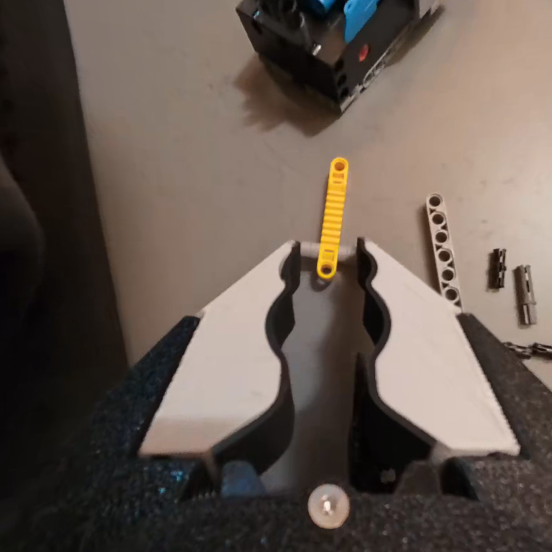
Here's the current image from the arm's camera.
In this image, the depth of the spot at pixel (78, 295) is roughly 178 millimetres.
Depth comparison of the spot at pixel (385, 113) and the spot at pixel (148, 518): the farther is the spot at pixel (385, 113).
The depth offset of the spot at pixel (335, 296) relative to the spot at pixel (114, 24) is -75 millimetres.
